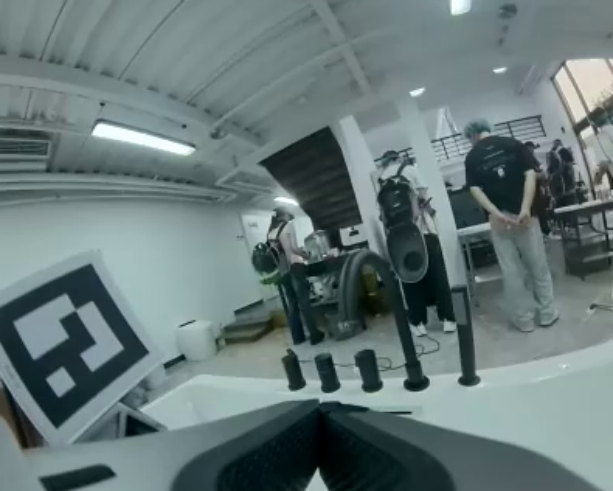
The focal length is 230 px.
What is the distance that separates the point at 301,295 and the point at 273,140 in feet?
7.230

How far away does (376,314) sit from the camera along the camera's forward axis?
2746mm

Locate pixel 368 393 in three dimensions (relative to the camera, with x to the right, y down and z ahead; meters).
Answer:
(0.130, 0.307, 0.416)

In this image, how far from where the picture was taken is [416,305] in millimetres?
1780

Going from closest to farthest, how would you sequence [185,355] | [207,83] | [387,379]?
[387,379] < [207,83] < [185,355]

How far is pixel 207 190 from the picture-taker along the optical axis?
3843mm

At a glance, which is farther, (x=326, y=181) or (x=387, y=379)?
(x=326, y=181)

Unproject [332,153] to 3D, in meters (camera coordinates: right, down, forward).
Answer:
(0.419, -1.520, 3.773)

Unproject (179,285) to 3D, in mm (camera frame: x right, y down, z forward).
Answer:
(-1992, 570, 3377)

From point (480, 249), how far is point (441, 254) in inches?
55.04

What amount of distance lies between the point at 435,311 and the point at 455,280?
1.613ft

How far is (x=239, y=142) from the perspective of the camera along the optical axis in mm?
3088

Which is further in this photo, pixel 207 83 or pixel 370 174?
pixel 370 174

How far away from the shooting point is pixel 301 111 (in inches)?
119.24

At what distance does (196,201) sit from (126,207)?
1282 millimetres

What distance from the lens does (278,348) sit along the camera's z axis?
2513mm

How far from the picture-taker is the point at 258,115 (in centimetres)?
292.0

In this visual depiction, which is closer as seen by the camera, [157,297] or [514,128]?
[157,297]

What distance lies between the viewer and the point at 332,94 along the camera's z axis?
2824mm

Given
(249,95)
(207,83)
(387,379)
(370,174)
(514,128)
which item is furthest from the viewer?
(514,128)

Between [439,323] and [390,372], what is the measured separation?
2.741ft

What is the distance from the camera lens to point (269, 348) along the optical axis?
2607mm

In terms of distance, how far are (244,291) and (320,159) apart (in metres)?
2.843
